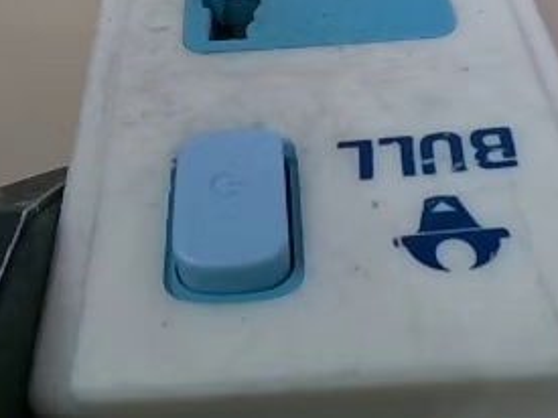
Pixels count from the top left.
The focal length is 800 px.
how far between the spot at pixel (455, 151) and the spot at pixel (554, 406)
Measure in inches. 1.0 in
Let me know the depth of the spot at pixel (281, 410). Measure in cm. 6.7 cm
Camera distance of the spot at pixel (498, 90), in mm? 83 mm
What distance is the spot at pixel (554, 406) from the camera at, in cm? 6.9 cm
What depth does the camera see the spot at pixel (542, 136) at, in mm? 78 mm
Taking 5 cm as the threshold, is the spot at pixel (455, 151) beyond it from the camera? yes
